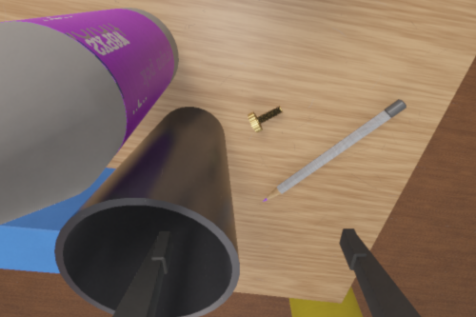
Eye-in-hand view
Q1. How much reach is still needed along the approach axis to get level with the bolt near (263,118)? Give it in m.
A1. Roughly 0.080 m.

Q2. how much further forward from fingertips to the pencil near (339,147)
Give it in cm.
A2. The pencil near (339,147) is 8.1 cm ahead.

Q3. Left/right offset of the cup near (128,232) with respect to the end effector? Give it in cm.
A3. 6.6 cm to the left, more or less.

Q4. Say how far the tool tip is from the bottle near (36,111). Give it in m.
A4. The fingertips are 0.099 m from the bottle near (36,111).

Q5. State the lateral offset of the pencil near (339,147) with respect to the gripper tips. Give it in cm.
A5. 6.6 cm to the right, approximately.

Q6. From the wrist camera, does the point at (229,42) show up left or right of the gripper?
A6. Left!

